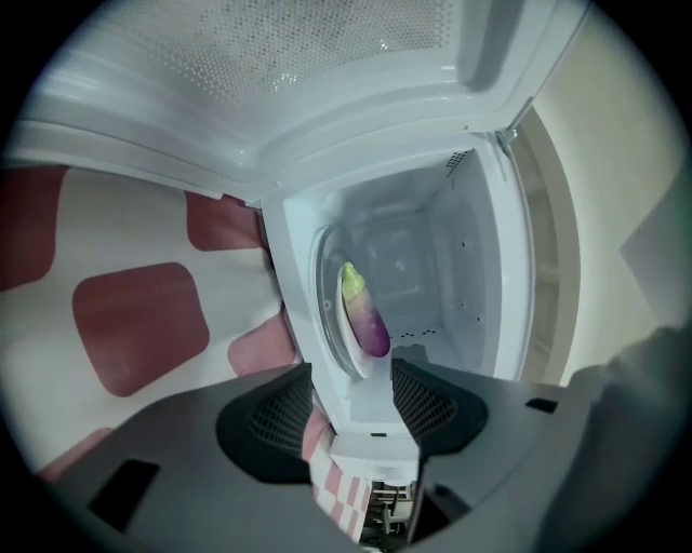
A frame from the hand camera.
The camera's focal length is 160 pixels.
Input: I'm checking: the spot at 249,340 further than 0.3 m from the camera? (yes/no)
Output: no
